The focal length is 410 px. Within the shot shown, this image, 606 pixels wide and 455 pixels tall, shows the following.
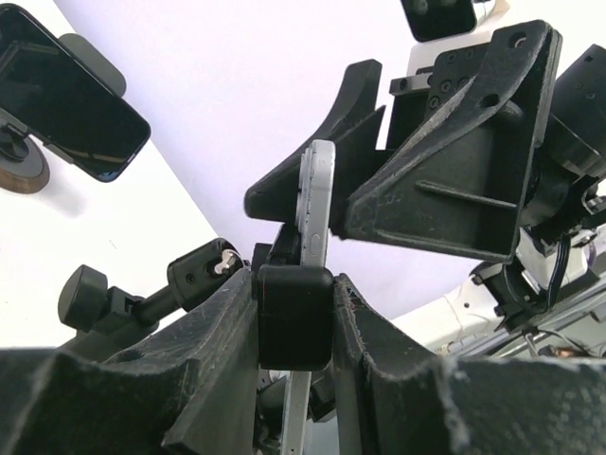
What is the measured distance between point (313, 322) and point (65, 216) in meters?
0.383

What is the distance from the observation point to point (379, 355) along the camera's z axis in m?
0.073

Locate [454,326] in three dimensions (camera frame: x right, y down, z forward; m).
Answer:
(0.183, 0.120, 0.494)

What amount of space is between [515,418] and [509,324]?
0.537 metres

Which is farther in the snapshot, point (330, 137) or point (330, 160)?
point (330, 137)

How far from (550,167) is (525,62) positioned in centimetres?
10.9

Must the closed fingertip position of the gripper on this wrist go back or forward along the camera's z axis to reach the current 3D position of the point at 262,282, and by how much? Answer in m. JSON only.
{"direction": "back", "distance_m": 0.027}

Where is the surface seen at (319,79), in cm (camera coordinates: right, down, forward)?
(3.0, -26.5, 73.6)

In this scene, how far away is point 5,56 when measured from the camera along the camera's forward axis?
0.319m

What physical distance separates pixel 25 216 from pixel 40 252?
38mm

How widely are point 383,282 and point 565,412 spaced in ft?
2.618

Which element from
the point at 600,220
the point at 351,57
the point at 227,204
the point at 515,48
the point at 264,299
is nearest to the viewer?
the point at 264,299

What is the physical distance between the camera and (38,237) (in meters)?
0.370

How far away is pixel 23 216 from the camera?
367mm

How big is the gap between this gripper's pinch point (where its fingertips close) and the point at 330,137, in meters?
0.094

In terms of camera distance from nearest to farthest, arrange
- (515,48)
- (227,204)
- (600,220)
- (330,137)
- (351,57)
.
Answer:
(515,48) → (330,137) → (600,220) → (351,57) → (227,204)

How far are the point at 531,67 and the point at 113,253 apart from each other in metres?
0.429

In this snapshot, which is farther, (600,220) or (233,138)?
(233,138)

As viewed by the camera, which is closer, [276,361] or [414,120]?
[276,361]

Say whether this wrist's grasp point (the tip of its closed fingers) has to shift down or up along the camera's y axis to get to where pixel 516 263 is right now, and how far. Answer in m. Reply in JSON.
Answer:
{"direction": "down", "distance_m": 0.028}

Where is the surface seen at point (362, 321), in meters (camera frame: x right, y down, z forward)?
(0.013, 0.021, 0.093)

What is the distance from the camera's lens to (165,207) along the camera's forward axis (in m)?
0.639

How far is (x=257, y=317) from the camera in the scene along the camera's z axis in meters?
0.122

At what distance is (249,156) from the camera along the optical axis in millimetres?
771

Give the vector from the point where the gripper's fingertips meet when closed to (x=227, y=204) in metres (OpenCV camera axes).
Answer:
(-0.142, -0.063, 0.643)

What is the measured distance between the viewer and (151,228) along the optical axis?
0.560 meters

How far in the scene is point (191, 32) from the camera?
0.732m
